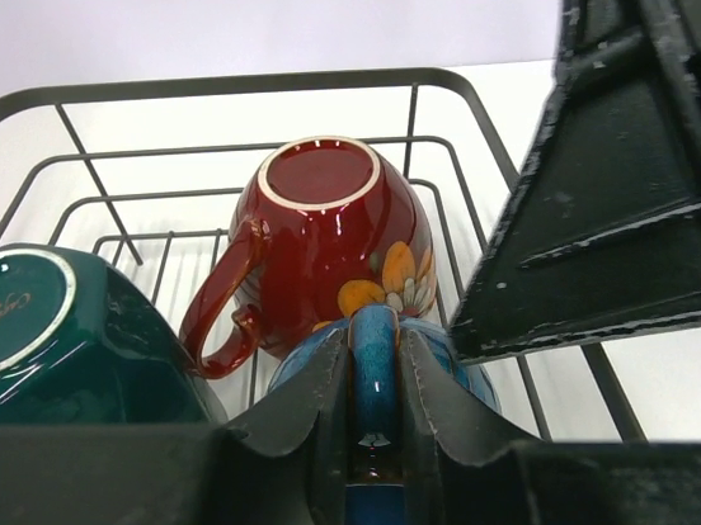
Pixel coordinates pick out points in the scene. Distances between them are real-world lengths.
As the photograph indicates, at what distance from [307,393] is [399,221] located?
14.1 cm

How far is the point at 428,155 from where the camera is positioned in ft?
1.35

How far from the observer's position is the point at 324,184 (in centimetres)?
22.4

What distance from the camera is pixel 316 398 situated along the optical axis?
0.300 feet

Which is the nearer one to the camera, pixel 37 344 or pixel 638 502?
pixel 638 502

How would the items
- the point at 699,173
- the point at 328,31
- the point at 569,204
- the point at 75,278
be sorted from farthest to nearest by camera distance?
the point at 328,31 → the point at 75,278 → the point at 569,204 → the point at 699,173

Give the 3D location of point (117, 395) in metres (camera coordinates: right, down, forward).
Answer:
(-0.067, 0.038, 0.144)

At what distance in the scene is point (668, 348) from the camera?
10.85 inches

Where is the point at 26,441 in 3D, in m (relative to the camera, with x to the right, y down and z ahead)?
(-0.023, 0.013, 0.035)

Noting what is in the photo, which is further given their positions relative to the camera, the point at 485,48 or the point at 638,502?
the point at 485,48

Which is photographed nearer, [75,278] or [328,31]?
[75,278]

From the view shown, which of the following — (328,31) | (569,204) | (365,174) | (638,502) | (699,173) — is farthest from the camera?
(328,31)

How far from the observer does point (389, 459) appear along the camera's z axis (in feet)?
0.38

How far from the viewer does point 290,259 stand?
0.22 metres

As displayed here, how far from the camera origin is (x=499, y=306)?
0.14 metres

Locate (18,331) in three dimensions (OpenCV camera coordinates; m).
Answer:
(-0.089, 0.019, 0.135)

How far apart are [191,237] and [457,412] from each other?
0.31m

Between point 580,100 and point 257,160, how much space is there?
33.6 cm

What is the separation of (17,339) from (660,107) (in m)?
0.17

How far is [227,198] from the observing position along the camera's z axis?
1.262ft

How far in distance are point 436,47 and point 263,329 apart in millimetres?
372

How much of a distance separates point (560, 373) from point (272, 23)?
0.39 m

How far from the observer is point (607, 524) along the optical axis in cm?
2.9
